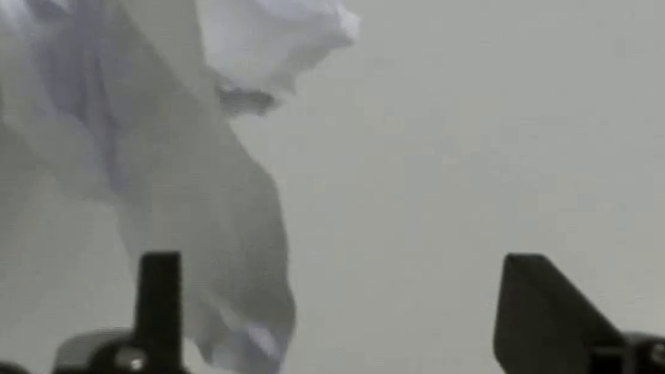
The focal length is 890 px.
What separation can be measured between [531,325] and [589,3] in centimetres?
15.6

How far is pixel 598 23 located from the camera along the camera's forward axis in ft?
0.960

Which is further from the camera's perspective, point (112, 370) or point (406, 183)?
point (406, 183)

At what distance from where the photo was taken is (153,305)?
13.7 cm

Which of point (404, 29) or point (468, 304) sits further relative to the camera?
point (468, 304)

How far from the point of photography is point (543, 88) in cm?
29.8

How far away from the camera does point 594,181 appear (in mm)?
332

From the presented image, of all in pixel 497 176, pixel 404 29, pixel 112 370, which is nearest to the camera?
pixel 112 370

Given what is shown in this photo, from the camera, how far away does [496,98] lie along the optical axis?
0.292m

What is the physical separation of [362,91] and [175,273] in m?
0.131

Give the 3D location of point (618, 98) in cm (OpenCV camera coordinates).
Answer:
(9.2, -2.9, 31.5)

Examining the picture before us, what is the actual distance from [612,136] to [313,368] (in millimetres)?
131

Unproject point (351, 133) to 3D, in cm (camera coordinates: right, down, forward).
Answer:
(0.5, -1.6, 27.4)

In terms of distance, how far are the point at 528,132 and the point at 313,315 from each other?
0.307ft

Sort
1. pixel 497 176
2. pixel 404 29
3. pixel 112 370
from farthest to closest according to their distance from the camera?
pixel 497 176 → pixel 404 29 → pixel 112 370

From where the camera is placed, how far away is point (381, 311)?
32.4cm

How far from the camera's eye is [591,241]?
0.349 m

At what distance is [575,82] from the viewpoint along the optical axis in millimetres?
303

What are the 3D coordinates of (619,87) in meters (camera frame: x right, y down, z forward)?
(0.092, -0.032, 0.312)

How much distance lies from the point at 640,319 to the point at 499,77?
0.153 m

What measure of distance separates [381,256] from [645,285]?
0.127 m

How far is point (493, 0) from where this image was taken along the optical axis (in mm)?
270

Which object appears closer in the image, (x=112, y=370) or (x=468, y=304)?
(x=112, y=370)
